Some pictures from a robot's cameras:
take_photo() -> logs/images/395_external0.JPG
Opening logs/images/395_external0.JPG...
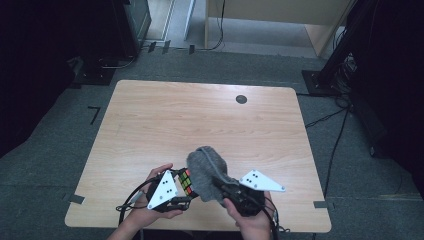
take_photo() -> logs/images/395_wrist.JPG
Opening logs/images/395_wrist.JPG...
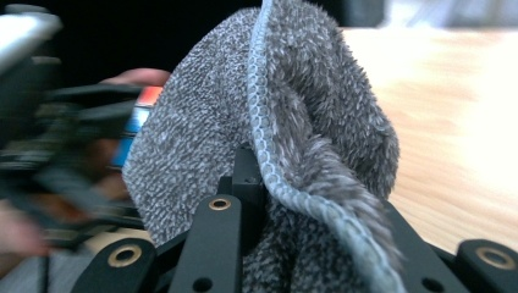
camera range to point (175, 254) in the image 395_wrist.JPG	6.9 cm
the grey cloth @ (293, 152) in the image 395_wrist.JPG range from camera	8.7 cm
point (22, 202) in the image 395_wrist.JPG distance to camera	13.3 cm
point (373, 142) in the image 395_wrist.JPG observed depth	11.3 cm
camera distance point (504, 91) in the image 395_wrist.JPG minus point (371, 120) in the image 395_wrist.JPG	20.8 cm
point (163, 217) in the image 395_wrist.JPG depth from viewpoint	10.6 cm
